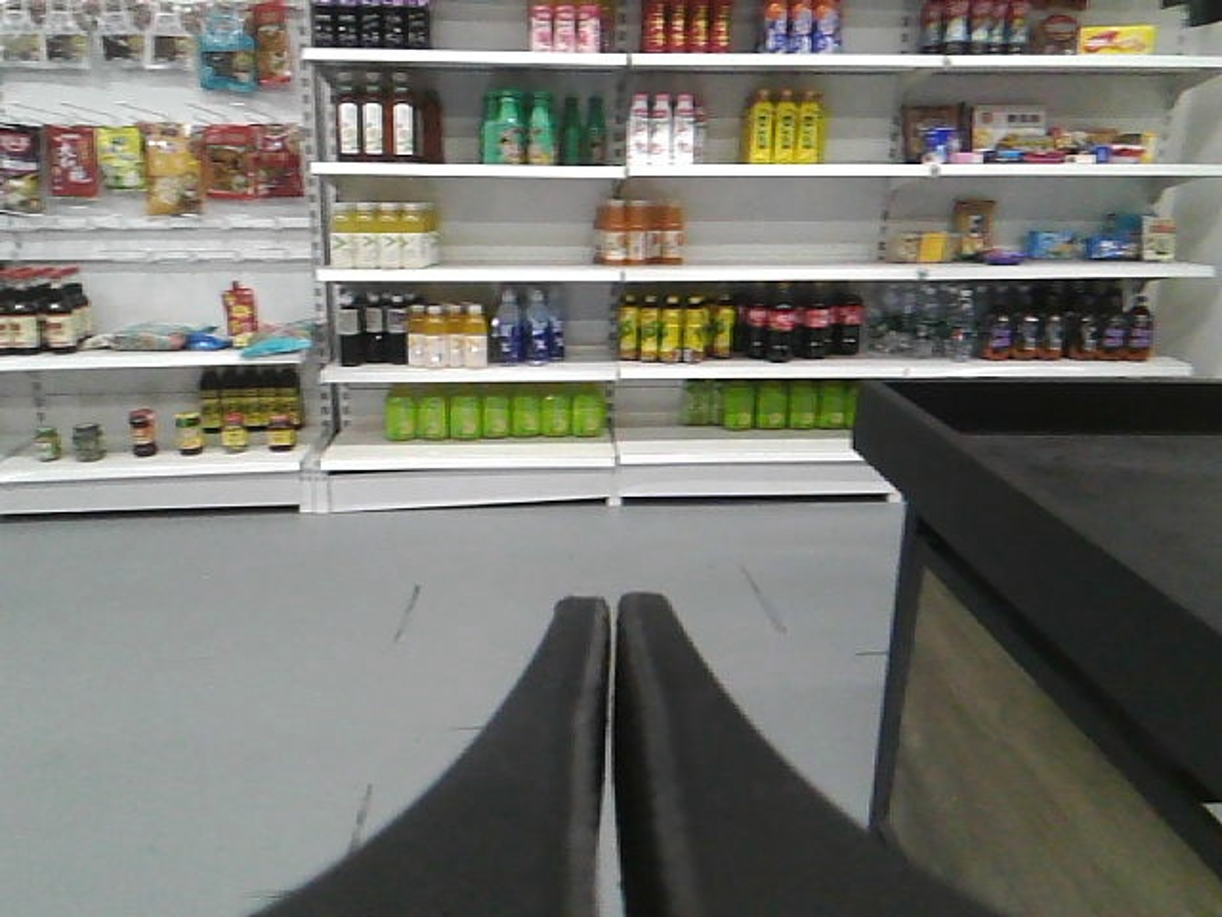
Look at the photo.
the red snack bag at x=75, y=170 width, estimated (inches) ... 5.6
